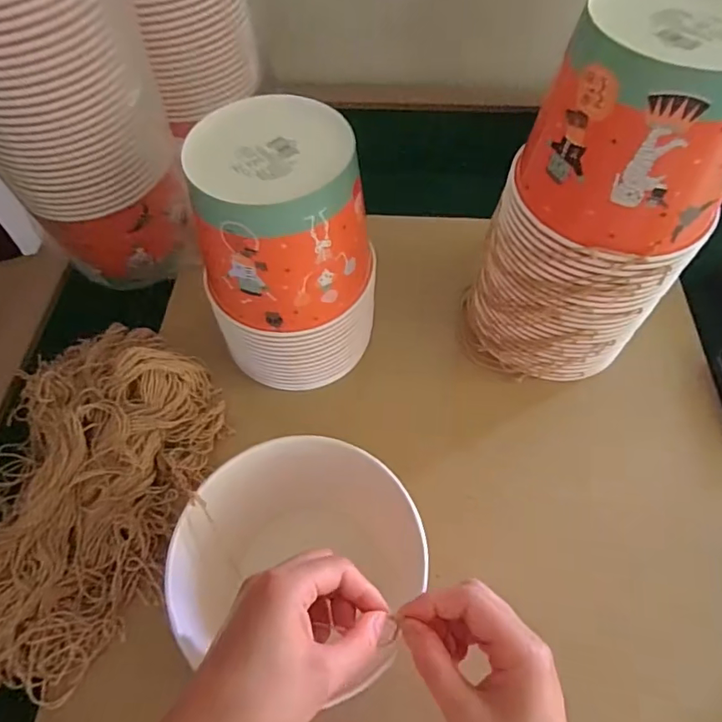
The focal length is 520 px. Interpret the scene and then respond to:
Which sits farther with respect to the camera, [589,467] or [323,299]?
[589,467]

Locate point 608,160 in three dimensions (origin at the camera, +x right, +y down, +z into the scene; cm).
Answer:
(16.5, -13.4, 35.1)

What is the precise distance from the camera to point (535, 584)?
17.74 inches

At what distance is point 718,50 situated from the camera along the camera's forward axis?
0.321 metres

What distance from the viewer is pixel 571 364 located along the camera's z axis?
1.704 ft

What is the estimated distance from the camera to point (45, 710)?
399 millimetres

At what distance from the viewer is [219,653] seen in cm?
26.4

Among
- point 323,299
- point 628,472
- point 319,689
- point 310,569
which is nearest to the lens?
point 319,689

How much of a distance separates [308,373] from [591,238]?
0.280 meters

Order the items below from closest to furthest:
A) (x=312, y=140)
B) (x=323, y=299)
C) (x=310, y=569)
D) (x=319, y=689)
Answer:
1. (x=319, y=689)
2. (x=310, y=569)
3. (x=312, y=140)
4. (x=323, y=299)

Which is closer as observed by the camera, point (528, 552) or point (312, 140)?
point (312, 140)

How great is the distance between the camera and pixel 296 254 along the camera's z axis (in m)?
0.392

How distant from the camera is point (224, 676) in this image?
0.253 meters

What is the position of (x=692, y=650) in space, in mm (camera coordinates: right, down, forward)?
(257, 224, 419)

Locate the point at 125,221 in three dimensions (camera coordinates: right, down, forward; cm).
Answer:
(-24.4, -14.5, 53.3)

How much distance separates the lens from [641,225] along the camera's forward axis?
0.376 metres

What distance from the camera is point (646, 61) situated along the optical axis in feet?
1.047

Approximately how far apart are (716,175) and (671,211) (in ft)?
0.109

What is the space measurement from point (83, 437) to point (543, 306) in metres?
0.423

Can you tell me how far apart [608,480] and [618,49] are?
35.4 centimetres

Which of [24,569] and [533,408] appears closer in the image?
[24,569]

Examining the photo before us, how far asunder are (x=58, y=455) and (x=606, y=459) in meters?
0.500

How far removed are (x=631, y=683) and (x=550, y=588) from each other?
0.081 m
